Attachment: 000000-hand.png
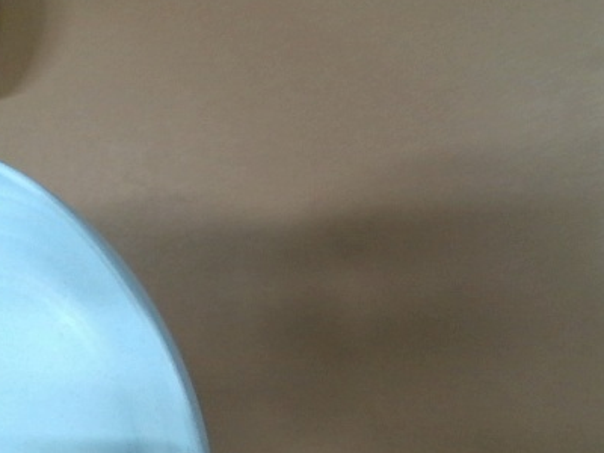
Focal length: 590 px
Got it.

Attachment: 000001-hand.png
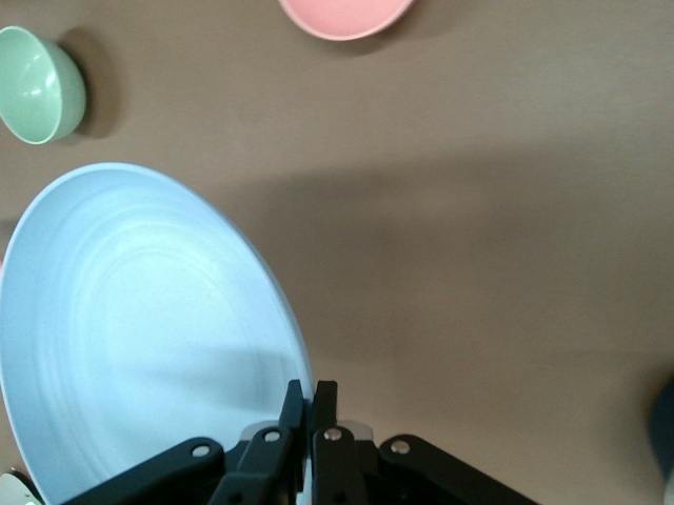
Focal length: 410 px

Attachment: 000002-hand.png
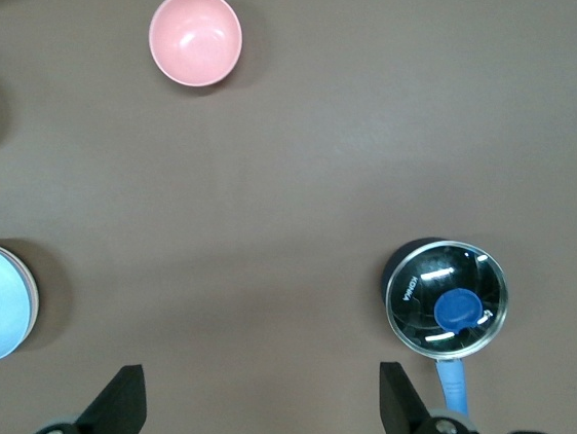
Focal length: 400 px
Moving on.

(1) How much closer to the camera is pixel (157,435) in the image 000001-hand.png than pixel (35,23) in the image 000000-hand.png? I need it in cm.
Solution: 17.1 centimeters
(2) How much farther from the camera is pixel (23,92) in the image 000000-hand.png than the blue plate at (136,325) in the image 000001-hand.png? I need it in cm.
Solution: 18.2 centimeters
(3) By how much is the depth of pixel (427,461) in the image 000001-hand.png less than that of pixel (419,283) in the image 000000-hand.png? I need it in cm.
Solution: 22.0 centimeters
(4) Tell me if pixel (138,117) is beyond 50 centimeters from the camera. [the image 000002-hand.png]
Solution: yes
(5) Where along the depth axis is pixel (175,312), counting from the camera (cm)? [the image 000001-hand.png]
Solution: 20.4 centimeters
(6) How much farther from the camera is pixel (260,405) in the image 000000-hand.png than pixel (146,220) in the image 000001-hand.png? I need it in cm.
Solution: 16.6 centimeters
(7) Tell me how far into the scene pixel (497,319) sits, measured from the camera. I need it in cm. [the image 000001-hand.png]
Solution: 38.9 centimeters
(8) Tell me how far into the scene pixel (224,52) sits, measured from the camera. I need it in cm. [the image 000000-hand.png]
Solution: 34.7 centimeters
